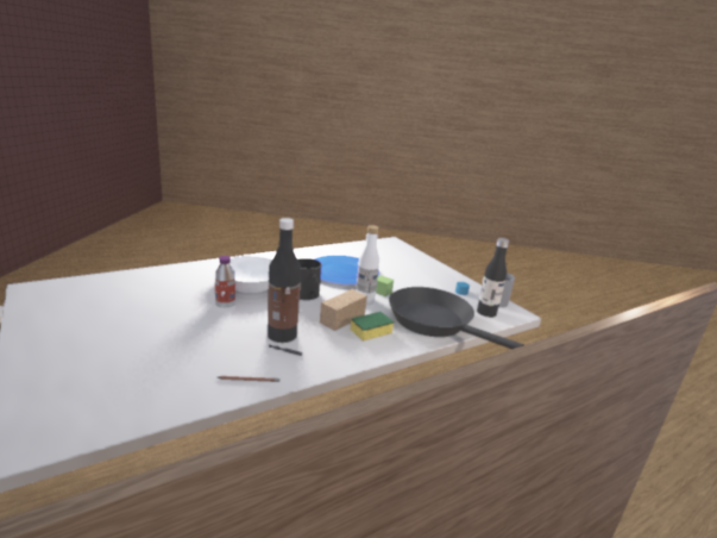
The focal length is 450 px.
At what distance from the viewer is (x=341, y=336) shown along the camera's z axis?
45.87 inches

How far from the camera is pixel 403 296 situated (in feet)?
4.447

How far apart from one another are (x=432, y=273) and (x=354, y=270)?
0.911 feet

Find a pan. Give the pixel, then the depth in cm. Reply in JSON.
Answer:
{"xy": [439, 313], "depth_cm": 132.2}

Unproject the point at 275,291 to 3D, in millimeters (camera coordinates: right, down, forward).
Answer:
(-194, 51, 1057)

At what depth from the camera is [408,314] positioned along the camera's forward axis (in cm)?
129.7

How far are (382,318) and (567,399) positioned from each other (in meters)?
0.520

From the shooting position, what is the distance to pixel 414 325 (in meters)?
1.191

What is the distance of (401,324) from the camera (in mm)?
1241

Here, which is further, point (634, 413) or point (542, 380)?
point (634, 413)

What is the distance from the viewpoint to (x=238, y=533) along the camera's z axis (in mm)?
470

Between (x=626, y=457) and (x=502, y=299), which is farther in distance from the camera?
(x=502, y=299)

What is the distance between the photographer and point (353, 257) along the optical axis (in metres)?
1.630

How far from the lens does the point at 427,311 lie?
4.359 ft

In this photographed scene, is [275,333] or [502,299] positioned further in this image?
[502,299]

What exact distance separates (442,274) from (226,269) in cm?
76.2

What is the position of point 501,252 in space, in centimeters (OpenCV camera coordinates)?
(39.8, -4.5, 127.5)

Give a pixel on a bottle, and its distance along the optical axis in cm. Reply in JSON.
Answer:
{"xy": [225, 283], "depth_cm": 121.0}

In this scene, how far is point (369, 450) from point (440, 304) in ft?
2.866
